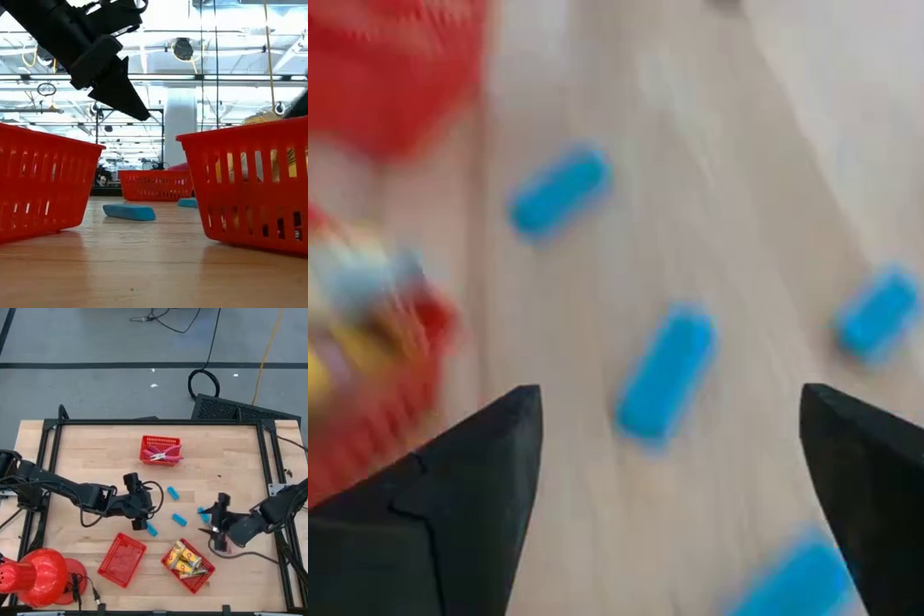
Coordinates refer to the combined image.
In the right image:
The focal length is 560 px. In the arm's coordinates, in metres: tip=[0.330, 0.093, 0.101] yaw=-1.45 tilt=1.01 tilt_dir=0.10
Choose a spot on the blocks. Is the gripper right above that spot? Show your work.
Blocks: pixel (666, 370)
Where the gripper would land: (637, 548)
Gap right in the image ≈ 0.012 m
Gap up in the image ≈ 0.066 m
Image right, in the arm's axes = (cos(yaw), sin(yaw)) = (cos(-1.45), sin(-1.45)) = (0.121, -0.993)
Image up, in the arm's axes = (-sin(yaw), cos(yaw)) = (0.993, 0.121)
Move = gap right × image right + gap up × image up = 0.012 × (0.121, -0.993) + 0.066 × (0.993, 0.121) = (0.067, -0.004) m
Target = tip + move = (0.330, 0.093) + (0.067, -0.004) = (0.397, 0.089) m
Length of the move = √(0.067² + (-0.004)²) = 0.067 m
Lined up (within 0.02 m)? 0.067 ≥ 0.02, so no
